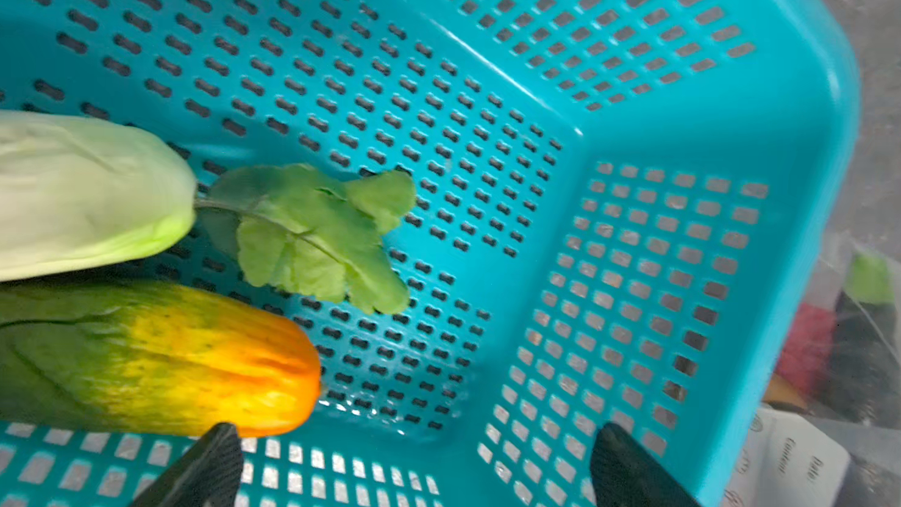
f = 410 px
Q1. Of the gripper's right or left sides in the wrist camera view, which one has the green leaf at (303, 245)?
A1. left

Q2. To close the horizontal gap between the green leaf and the gripper by moving only the gripper, should it be shifted left or right?
A2. left

